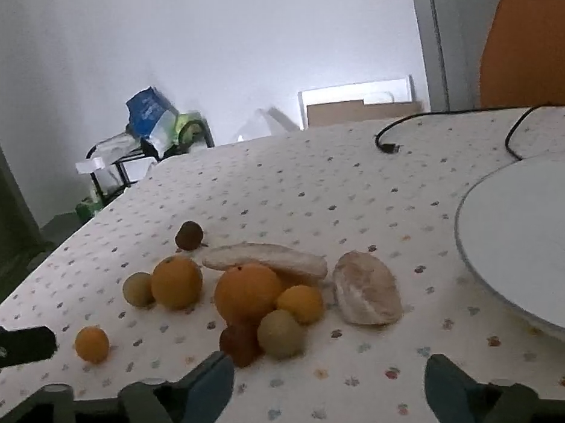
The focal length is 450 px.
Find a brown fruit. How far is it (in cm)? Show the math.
Location: (175, 280)
Edges: (176, 255), (176, 310)
Span in pixels = 310 - 255 = 55 px
Actual span ~ 3.8 cm
Distance = focal length * actual span / span in pixels = 450 * 3.8 / 55 = 31.1 cm
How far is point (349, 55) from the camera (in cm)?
161.5
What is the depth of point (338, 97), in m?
1.694
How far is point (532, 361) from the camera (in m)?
0.204
